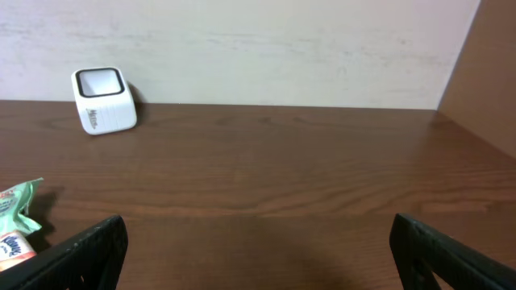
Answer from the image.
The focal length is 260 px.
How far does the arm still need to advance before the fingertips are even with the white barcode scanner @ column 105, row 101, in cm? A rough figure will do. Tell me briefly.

36 cm from the fingertips.

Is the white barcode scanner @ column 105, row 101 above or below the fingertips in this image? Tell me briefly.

The white barcode scanner @ column 105, row 101 appears above the fingertips in the image.

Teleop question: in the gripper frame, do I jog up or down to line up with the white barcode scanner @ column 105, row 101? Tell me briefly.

It's down in the gripper's frame.

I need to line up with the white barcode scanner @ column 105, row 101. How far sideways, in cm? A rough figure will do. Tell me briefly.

My estimate is 26 cm left.

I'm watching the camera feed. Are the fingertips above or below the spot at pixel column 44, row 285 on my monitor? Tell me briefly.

In the picture, the fingertips are above the spot at pixel column 44, row 285.

